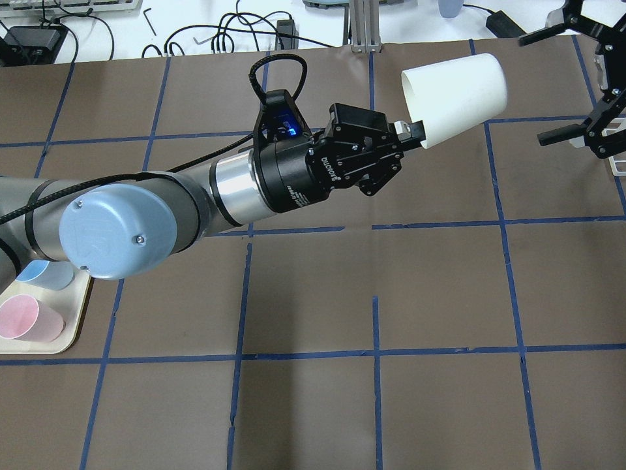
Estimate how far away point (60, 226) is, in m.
0.360
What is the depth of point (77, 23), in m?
1.291
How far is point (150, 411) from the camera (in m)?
0.765
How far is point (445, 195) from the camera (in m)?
0.903
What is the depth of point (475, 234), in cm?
86.5
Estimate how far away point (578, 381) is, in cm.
74.7
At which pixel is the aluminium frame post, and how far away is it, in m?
(365, 14), 0.971 m
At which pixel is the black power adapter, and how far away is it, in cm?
(503, 26), 115.2 cm
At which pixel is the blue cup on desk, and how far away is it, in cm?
(448, 8), 118.0 cm
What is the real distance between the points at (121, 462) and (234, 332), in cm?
26.3
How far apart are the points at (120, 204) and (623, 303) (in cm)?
79.6
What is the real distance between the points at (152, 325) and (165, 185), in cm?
49.8
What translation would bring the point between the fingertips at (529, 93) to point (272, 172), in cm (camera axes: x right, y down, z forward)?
-24.5, 6.9, 3.3
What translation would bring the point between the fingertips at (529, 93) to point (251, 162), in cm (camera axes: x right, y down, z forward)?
-26.9, 5.8, 4.1
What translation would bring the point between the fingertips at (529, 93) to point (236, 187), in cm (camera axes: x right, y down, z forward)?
-28.4, 8.4, 4.1
